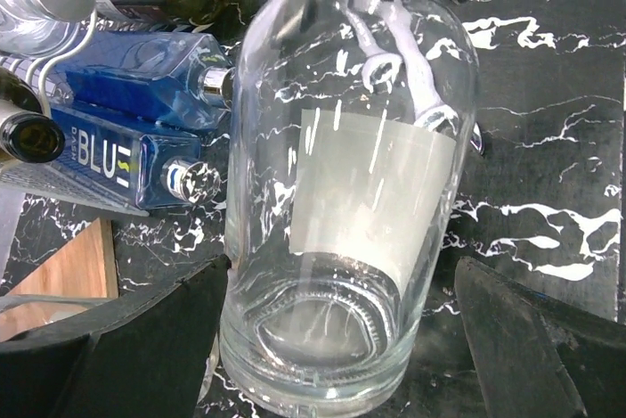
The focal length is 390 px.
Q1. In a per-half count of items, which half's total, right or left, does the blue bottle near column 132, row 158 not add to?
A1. right

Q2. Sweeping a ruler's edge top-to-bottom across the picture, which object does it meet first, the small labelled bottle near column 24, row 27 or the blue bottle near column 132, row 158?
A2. the small labelled bottle

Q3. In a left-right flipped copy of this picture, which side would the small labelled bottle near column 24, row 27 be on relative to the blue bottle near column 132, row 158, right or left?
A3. right

